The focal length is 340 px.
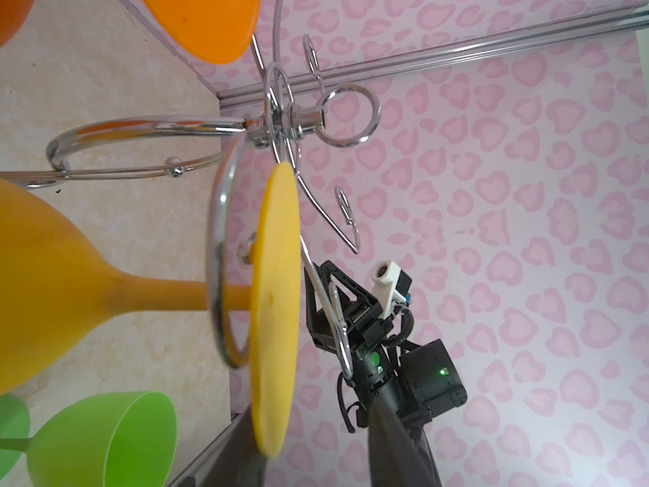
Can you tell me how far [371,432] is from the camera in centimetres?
8.6

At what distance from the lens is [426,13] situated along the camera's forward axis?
64.7 centimetres

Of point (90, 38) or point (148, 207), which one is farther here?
point (148, 207)

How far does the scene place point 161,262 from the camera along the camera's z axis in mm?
552

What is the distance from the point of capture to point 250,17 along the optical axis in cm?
10.2

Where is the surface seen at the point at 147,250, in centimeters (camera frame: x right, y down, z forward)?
(-27.9, 1.0, 52.0)

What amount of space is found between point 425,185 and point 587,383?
19.54 inches

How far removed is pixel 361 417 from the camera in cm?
43.8

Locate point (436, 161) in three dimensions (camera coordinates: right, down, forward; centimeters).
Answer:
(25.6, -17.8, 77.0)

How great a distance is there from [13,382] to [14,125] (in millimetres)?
369

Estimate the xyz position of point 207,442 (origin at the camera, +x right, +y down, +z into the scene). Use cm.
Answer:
(-22.4, 35.2, 64.9)

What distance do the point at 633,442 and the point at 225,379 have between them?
2.690 feet

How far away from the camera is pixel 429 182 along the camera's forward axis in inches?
30.36

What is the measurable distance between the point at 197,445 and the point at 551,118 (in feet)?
3.109

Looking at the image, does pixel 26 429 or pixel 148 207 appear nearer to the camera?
pixel 26 429

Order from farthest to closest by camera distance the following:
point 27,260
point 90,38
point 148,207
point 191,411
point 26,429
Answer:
point 191,411
point 148,207
point 90,38
point 26,429
point 27,260

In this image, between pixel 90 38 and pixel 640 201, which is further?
pixel 640 201

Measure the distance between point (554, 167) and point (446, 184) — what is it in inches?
8.89

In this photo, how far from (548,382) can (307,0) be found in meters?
0.844

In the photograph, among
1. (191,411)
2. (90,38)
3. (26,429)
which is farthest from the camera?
(191,411)

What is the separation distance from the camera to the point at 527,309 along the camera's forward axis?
2.387 feet

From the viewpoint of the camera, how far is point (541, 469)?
2.304ft

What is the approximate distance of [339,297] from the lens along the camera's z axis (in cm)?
43.3
